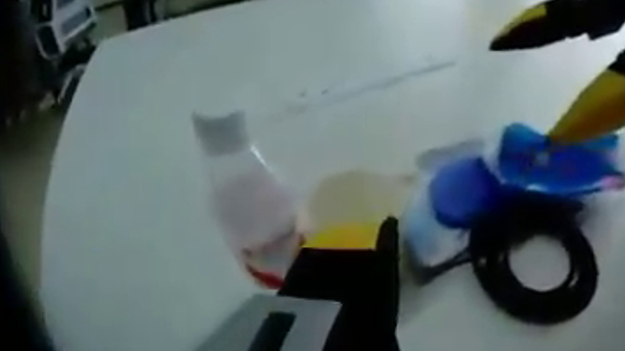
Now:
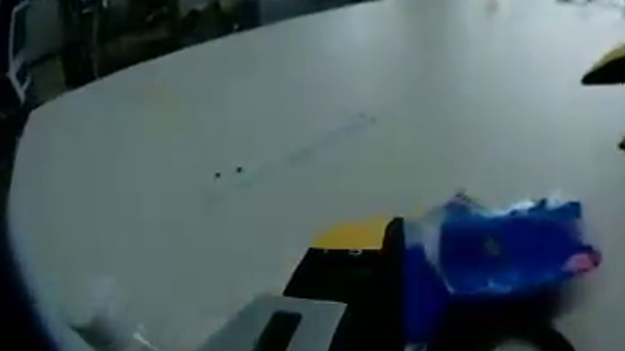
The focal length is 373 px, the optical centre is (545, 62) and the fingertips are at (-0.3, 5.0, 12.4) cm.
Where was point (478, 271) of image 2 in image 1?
[526, 174]
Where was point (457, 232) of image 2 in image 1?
[513, 147]
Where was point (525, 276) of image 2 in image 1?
[563, 184]
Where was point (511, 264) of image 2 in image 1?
[553, 174]
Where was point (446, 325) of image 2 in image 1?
[489, 215]
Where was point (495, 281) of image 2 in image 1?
[539, 184]
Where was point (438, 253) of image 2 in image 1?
[496, 158]
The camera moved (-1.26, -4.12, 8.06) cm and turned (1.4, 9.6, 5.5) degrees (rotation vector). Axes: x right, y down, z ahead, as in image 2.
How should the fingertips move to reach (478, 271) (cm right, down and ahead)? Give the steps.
Match in image 1: (526, 174)
Lens distortion: too large to triangulate
Depth by eye ≈ 24.7 cm
Right of the camera ≈ -5.1 cm
Down from the camera ≈ 15.8 cm
Offset = (right, down, depth) − fingertips = (-5.1, 15.8, 24.7) − (-0.3, 5.0, 12.4) = (-4.8, 10.8, 12.3) cm
Between the fingers? no
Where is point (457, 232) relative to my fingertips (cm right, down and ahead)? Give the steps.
Match in image 1: (513, 147)
Lens distortion: too large to triangulate
Depth by eye ≈ 25.2 cm
Right of the camera ≈ -6.6 cm
Down from the camera ≈ 12.7 cm
Offset = (right, down, depth) − fingertips = (-6.6, 12.7, 25.2) − (-0.3, 5.0, 12.4) = (-6.3, 7.7, 12.8) cm
Between the fingers? no
